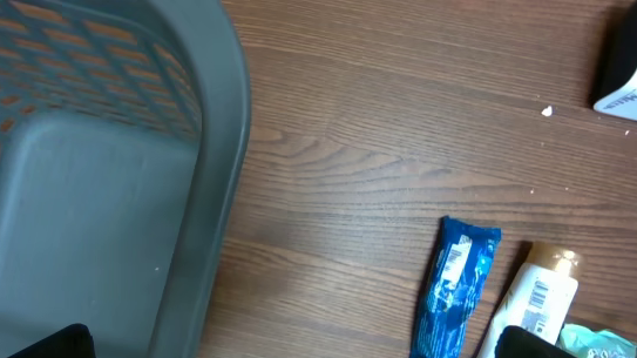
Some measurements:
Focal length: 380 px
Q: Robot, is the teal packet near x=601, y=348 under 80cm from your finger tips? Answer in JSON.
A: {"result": true}
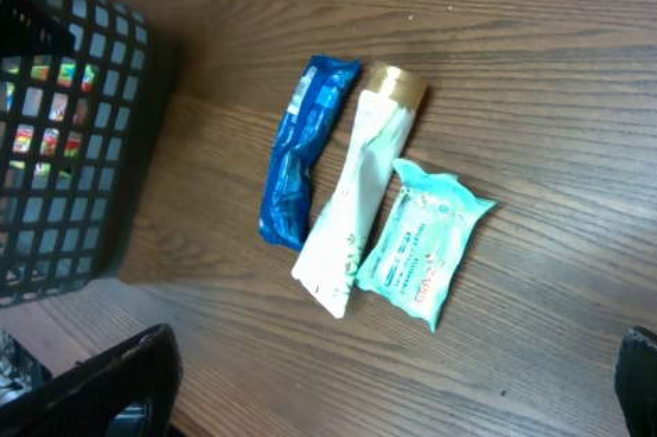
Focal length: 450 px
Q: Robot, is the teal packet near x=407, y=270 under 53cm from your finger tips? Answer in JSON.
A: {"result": true}
